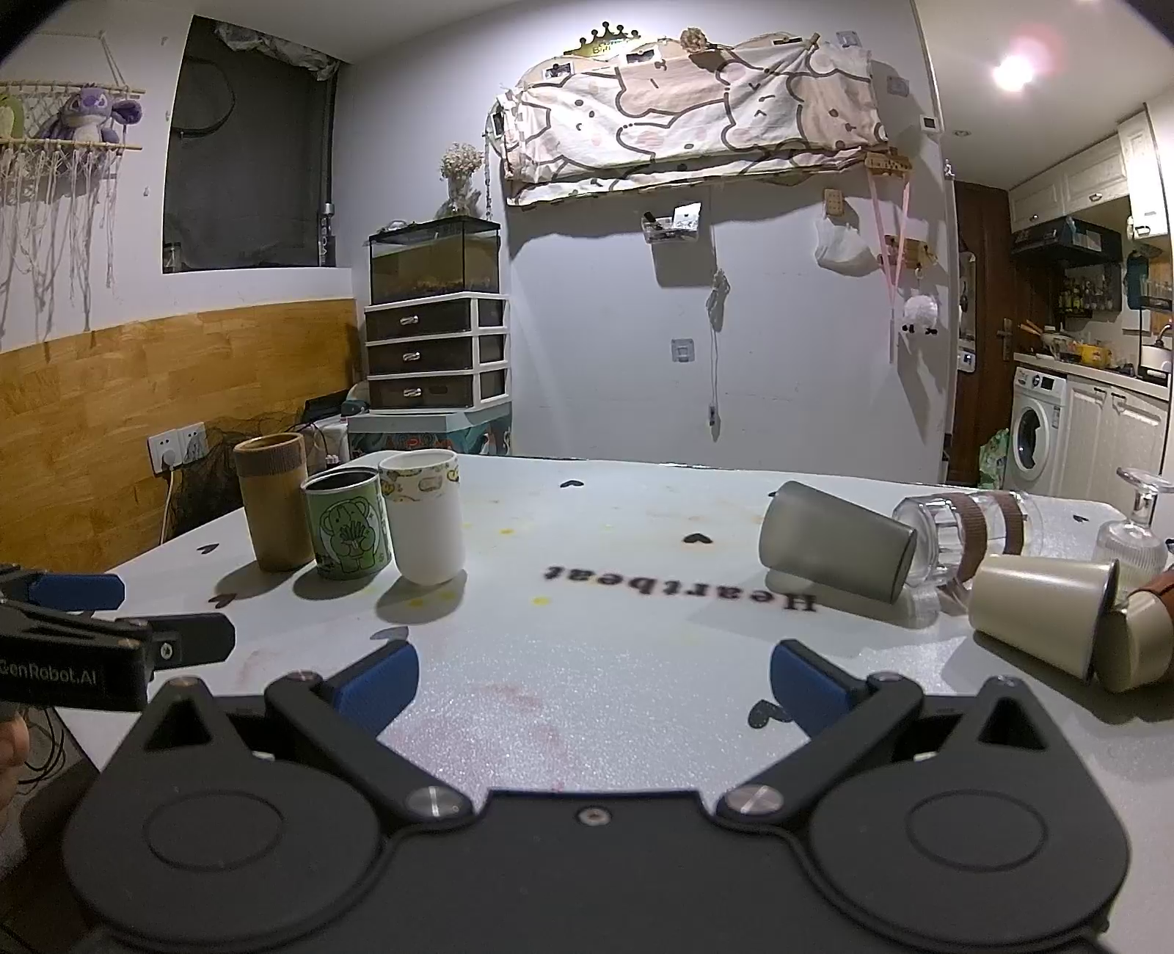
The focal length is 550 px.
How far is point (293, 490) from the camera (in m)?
0.443
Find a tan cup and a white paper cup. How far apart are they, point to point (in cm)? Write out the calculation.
Tan cup: pixel (271, 465), depth ≈ 42.0 cm
White paper cup: pixel (422, 481), depth ≈ 38.8 cm
Difference in the image plane ≈ 16.1 cm
Depth difference = 42.0 - 38.8 = 3.2 cm
Distance = √(difference in the image plane² + depth difference²) = √(16.1² + 3.2²) = 16.4 cm
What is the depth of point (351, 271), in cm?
147.0
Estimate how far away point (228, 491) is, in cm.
98.1
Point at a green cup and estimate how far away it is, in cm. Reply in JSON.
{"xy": [344, 501], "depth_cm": 41.9}
